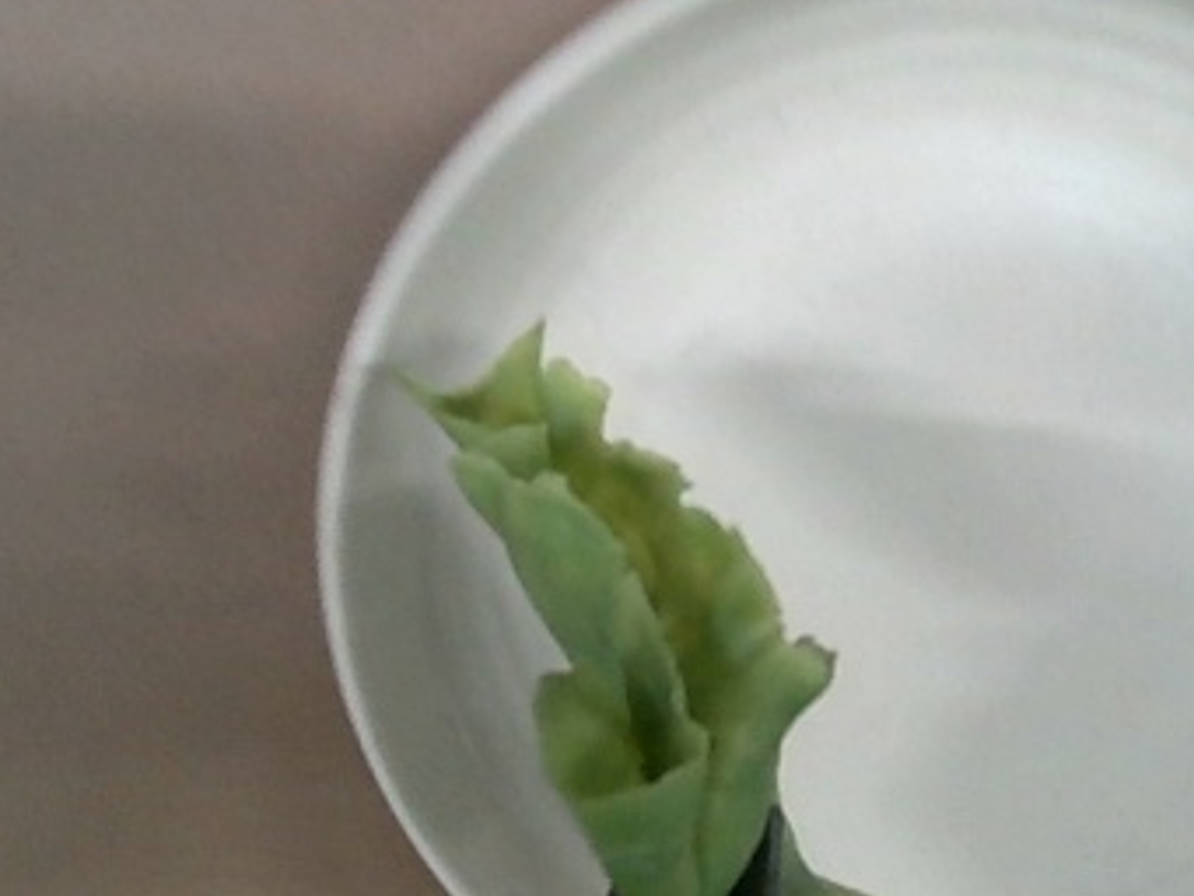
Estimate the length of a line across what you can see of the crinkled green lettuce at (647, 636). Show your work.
Real span: about 5.5 cm
Edges: (497, 360), (758, 840)
Apparent span = sqrt((758 - 497)^2 + (840 - 360)^2) = 546 px
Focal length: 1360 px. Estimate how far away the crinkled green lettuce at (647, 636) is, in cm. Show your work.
Distance from the camera = focal length * real span / apparent span = 1360 * 5.5 / 546 = 13.7 cm
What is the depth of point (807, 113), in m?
0.201
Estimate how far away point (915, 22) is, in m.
0.194
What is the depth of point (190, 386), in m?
0.222
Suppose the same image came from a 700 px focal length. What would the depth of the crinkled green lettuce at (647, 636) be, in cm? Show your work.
Distance from the camera = focal length * real span / apparent span = 700 * 5.5 / 546 = 7.1 cm
